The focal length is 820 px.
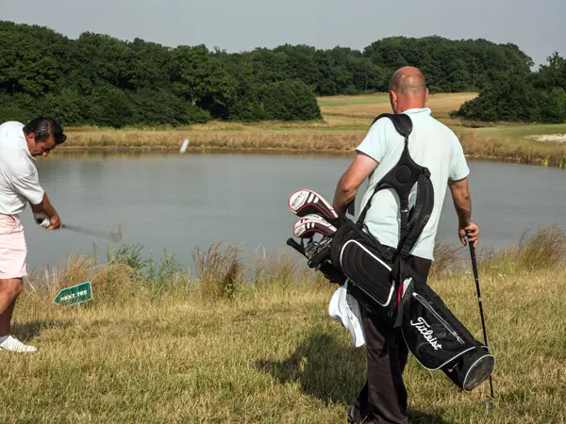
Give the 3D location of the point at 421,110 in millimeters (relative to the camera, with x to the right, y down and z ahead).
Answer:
(695, -510, 4088)

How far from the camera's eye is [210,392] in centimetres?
481

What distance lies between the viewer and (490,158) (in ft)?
127

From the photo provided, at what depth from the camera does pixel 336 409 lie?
4600mm

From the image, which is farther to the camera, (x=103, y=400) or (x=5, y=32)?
(x=5, y=32)

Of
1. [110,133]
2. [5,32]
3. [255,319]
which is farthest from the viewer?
[5,32]

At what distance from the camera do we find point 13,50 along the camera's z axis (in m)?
61.3

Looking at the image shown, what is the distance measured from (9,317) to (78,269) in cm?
400

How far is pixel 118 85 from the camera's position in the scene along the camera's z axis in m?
67.0

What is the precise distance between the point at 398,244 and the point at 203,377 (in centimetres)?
173

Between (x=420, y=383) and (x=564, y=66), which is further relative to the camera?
(x=564, y=66)

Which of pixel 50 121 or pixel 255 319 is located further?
pixel 255 319

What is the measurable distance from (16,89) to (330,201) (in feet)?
146

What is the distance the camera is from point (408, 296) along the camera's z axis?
396 centimetres

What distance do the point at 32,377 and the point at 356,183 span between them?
7.96 feet

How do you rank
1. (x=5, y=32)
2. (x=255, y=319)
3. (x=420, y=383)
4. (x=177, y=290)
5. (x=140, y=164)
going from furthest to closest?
(x=5, y=32) > (x=140, y=164) > (x=177, y=290) > (x=255, y=319) > (x=420, y=383)

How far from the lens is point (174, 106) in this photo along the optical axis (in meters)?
63.4

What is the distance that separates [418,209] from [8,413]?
7.93 ft

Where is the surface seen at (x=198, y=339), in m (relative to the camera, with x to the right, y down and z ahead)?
(-0.63, 0.96, 6.12)

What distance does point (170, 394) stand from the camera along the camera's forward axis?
4765 millimetres

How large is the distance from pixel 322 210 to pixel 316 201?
6cm

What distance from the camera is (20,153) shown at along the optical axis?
5.65 meters

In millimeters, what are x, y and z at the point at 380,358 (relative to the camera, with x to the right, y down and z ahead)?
(493, 740, 4108)
